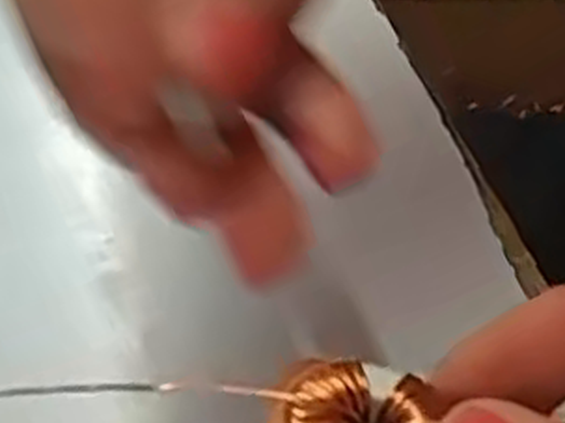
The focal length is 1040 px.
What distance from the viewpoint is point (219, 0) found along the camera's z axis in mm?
129

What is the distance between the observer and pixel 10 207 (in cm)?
21.2

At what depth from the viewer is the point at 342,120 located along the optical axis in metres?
0.142

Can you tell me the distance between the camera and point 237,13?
0.426ft
